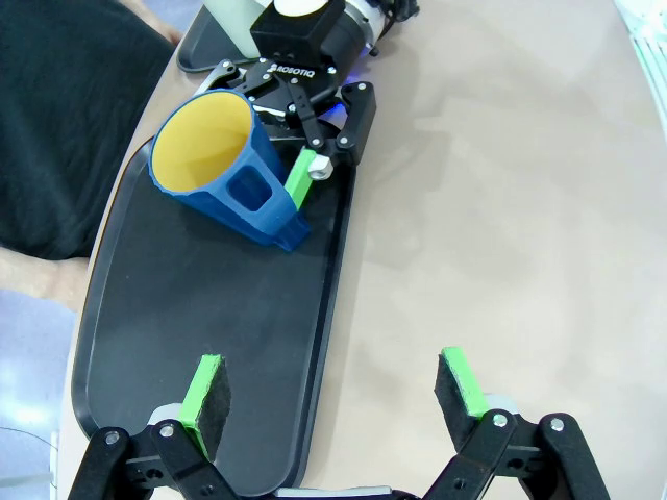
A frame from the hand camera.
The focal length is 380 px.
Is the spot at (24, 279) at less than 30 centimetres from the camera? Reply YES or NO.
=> NO
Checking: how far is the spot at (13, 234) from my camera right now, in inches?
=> 13.6 inches
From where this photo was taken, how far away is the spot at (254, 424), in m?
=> 0.274 metres
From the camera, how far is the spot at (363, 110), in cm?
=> 24.7 centimetres
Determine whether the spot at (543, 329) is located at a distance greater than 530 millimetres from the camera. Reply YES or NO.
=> NO
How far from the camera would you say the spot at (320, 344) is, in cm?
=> 27.2 centimetres
